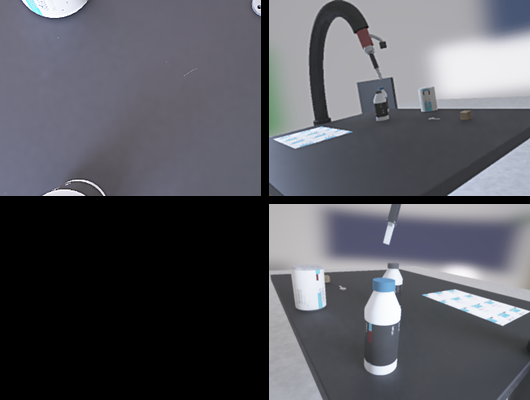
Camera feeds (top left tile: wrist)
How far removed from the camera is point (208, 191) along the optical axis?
295mm

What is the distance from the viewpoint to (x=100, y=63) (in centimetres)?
31.2

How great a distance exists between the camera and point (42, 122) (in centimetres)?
30.2

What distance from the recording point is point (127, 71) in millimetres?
311

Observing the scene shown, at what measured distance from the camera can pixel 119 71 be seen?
311 mm

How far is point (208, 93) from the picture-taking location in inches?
12.20

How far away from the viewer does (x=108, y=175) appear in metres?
0.295

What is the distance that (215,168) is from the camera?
29.9 centimetres
